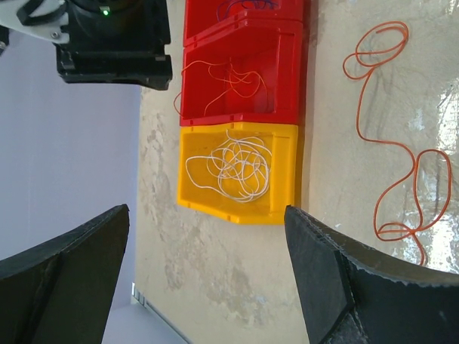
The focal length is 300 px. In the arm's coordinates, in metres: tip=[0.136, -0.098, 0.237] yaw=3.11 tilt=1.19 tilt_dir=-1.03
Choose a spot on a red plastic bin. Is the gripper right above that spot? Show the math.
Red plastic bin: pixel (266, 47)
Spot straight below the gripper: (397, 198)
Gap right in the picture ~ -0.150 m
Gap up in the picture ~ 0.198 m
Picture right, in the arm's axes = (cos(yaw), sin(yaw)) = (cos(3.11), sin(3.11)) = (-1.000, 0.032)
Picture up, in the arm's axes = (-sin(yaw), cos(yaw)) = (-0.032, -1.000)
Move = gap right * picture right + gap up * picture up = -0.150 * (-1.000, 0.032) + 0.198 * (-0.032, -1.000) = (0.144, -0.203) m
New position = tip + move = (0.136, -0.098) + (0.144, -0.203) = (0.280, -0.301) m
Length of the move = sqrt(0.144**2 + (-0.203)**2) = 0.249 m
Lined up (within 0.02 m)? 0.249 >= 0.02, so no
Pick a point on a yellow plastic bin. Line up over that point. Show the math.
Yellow plastic bin: pixel (199, 140)
Spot straight below the gripper: (397, 198)
Gap right in the picture ~ -0.255 m
Gap up in the picture ~ 0.078 m
Picture right, in the arm's axes = (cos(yaw), sin(yaw)) = (cos(3.11), sin(3.11)) = (-1.000, 0.032)
Picture up, in the arm's axes = (-sin(yaw), cos(yaw)) = (-0.032, -1.000)
Move = gap right * picture right + gap up * picture up = -0.255 * (-1.000, 0.032) + 0.078 * (-0.032, -1.000) = (0.253, -0.086) m
New position = tip + move = (0.136, -0.098) + (0.253, -0.086) = (0.389, -0.184) m
Length of the move = sqrt(0.253**2 + (-0.086)**2) = 0.267 m
Lined up before the move (within 0.02 m)? 0.267 >= 0.02, so no
